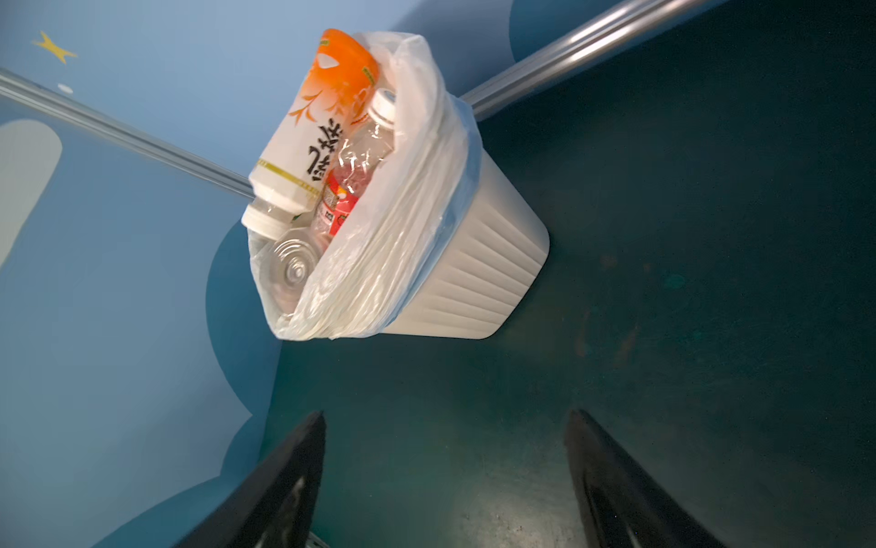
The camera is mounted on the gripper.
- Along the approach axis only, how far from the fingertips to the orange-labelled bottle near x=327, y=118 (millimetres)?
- 245 millimetres more.
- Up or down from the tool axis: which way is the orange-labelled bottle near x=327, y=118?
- Go up.
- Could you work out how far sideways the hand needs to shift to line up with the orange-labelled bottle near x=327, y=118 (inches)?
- Just about 4.1 inches to the left.
